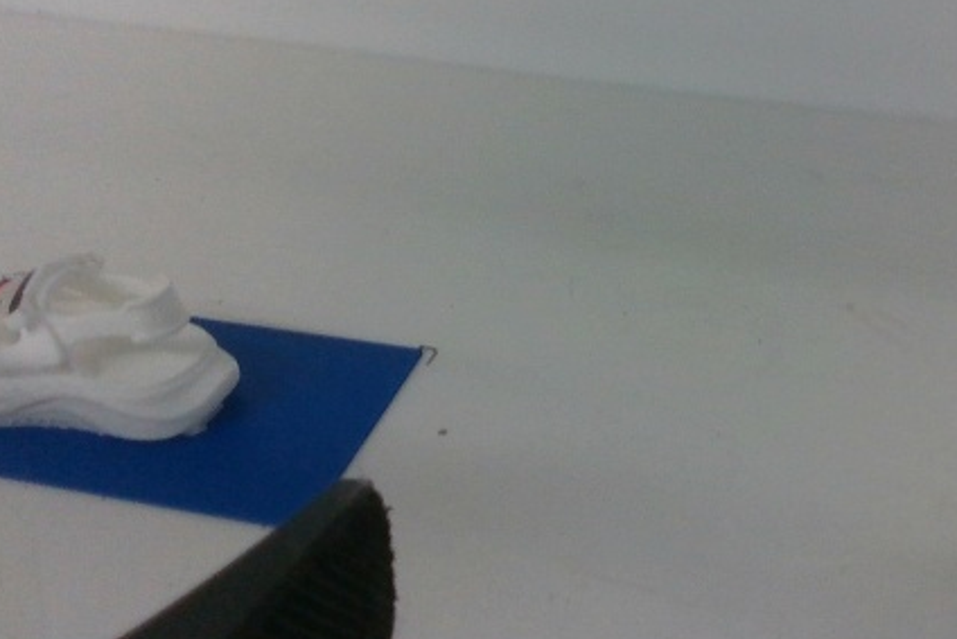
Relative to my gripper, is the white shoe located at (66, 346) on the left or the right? Relative to the gripper, the white shoe located at (66, 346) is on the left.
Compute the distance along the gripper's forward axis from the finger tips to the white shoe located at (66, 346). The along-axis distance from the fingertips to the white shoe located at (66, 346) works out to 21.6 cm.
